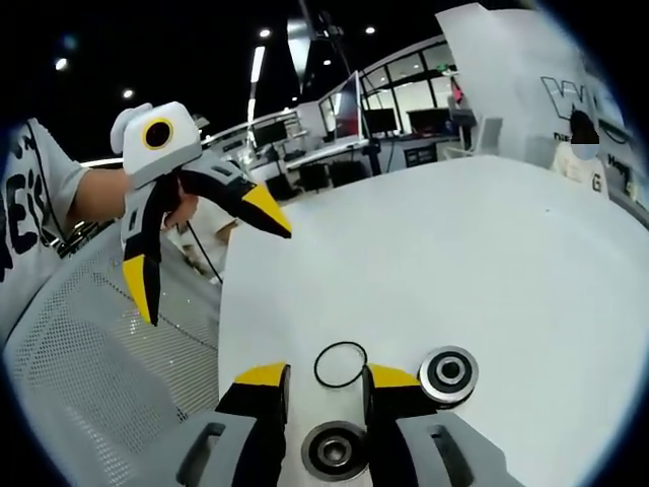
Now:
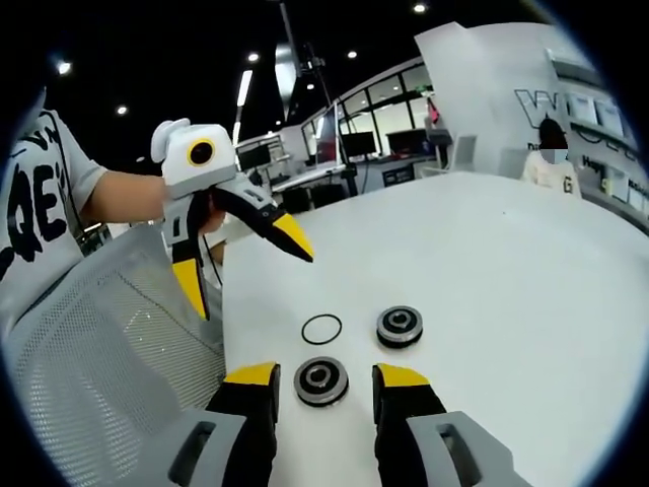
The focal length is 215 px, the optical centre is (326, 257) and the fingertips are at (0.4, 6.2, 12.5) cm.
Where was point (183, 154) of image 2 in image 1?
[138, 138]
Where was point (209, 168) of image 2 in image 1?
[169, 150]
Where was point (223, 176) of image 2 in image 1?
[186, 156]
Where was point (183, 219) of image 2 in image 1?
[140, 210]
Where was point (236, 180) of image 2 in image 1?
[202, 158]
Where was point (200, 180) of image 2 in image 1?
[161, 164]
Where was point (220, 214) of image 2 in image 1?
[192, 199]
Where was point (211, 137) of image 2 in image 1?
[167, 116]
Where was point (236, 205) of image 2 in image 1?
[205, 185]
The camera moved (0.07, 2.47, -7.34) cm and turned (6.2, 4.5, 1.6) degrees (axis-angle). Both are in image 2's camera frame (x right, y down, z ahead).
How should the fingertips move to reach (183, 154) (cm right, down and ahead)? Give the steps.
In image 1: (138, 138)
Lens distortion: too large to triangulate
Depth by eye ≈ 14.6 cm
Right of the camera ≈ -13.0 cm
Down from the camera ≈ -9.3 cm
From the fingertips = (right, down, depth) - fingertips = (-13.0, -9.3, 14.6) - (0.4, 6.2, 12.5) = (-13.4, -15.5, 2.1) cm
Between the fingers? no
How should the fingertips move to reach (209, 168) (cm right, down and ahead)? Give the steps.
In image 1: (169, 150)
Lens distortion: too large to triangulate
Depth by eye ≈ 16.8 cm
Right of the camera ≈ -11.0 cm
Down from the camera ≈ -8.3 cm
From the fingertips = (right, down, depth) - fingertips = (-11.0, -8.3, 16.8) - (0.4, 6.2, 12.5) = (-11.4, -14.5, 4.3) cm
Between the fingers? no
